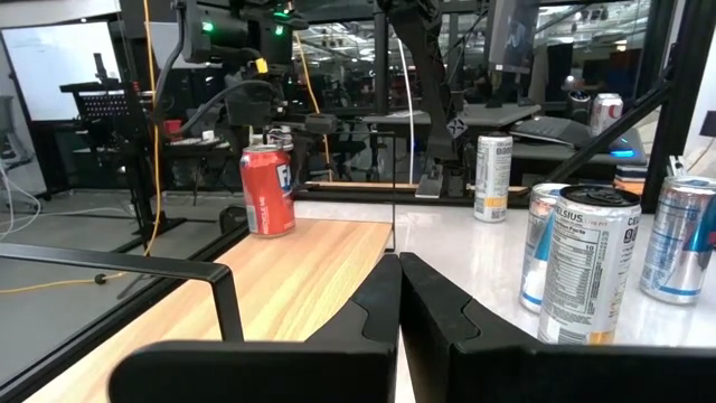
Prompt: Asked which side of the light wooden strip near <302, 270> the tall can near <597, 212> is on, which answer would be a lie, left or right?
Response: Left

Prompt: A robot must reject the incorrect claim about distance to the camera. Which does it reject: the tall can near <597, 212> is nearer or the light wooden strip is nearer?
Response: The light wooden strip is nearer

Prompt: Would a coin placed midway between the light wooden strip and the tall can near <597, 212> be on the left of the tall can near <597, 212> in the photo?
Response: Yes

Prompt: From the camera's view, would pushing the red can near <264, 158> on its right side make it slide toward the blue-and-silver can near <545, 191>?
Response: No

